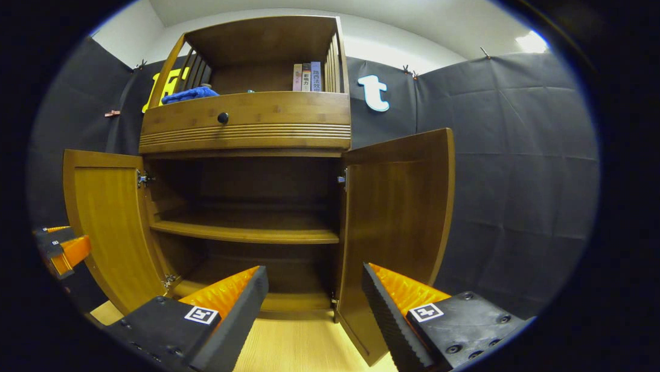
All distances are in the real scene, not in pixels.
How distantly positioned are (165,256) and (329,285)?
0.585m

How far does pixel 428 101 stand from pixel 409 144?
119.5cm

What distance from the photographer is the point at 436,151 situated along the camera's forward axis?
16.9cm

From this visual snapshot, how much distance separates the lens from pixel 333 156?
429 mm

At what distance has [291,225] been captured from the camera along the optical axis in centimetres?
54.8

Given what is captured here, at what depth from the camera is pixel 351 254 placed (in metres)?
0.394

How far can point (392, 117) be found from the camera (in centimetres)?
109.8

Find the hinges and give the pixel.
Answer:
[143,179]

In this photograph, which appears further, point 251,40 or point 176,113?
point 251,40

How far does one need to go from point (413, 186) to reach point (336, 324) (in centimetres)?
57.4

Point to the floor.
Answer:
[299,352]

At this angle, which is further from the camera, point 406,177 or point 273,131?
point 273,131

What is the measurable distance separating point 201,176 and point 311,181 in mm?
503

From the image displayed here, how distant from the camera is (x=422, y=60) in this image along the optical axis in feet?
3.887

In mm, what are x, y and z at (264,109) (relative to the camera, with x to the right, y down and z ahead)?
(-145, -194, 384)

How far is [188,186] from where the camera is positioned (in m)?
0.622

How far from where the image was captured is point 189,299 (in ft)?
0.235

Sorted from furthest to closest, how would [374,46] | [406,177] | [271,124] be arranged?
[374,46]
[271,124]
[406,177]

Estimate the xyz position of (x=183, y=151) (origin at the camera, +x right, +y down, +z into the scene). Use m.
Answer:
(-0.344, -0.091, 0.356)
